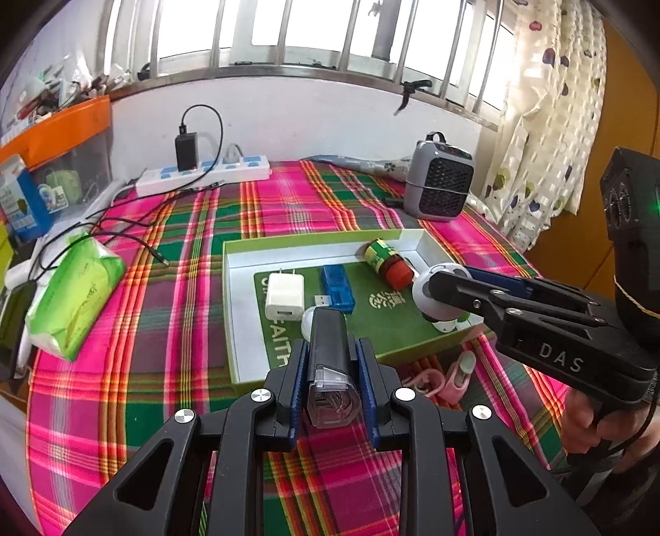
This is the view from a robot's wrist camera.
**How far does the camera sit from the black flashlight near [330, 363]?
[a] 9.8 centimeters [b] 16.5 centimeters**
[a]

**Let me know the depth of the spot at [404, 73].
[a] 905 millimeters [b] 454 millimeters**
[b]

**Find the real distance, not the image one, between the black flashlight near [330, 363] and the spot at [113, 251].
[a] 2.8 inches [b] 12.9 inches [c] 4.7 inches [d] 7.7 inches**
[b]

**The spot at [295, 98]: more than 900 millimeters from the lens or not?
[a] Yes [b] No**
[b]

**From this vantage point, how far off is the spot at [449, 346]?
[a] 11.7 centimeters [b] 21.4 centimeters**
[b]

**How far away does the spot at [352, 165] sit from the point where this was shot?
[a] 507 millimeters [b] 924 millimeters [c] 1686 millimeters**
[a]

